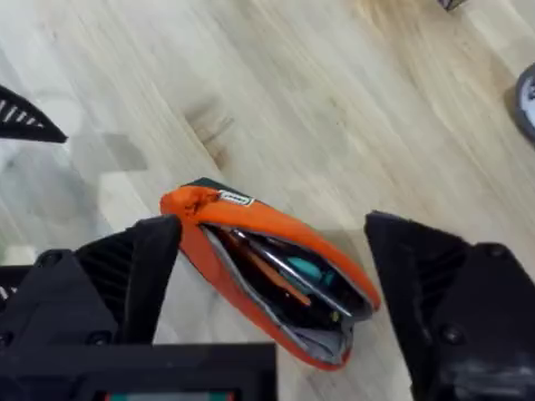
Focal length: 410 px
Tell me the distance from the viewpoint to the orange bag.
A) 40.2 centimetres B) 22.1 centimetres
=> A
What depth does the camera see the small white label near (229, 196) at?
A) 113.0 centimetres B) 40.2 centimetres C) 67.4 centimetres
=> B
